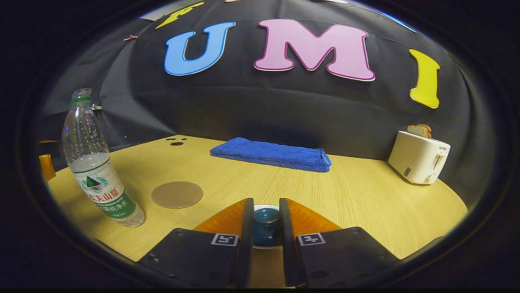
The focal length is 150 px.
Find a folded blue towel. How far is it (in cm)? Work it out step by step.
Location: (272, 154)
Endpoints: (216, 146), (331, 162)
Apparent size = sqrt((331 - 216)^2 + (162 - 146)^2) = 116 px
Physical size: about 33.9 cm
Distance = focal length * physical size / apparent size = 150 * 33.9 / 116 = 43.8 cm
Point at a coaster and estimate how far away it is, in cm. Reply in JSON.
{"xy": [177, 194], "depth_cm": 22.7}
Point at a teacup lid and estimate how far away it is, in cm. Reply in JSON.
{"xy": [265, 218], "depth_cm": 11.0}
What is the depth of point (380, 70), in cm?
31.6
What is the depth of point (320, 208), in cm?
22.4
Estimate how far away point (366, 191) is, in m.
0.27
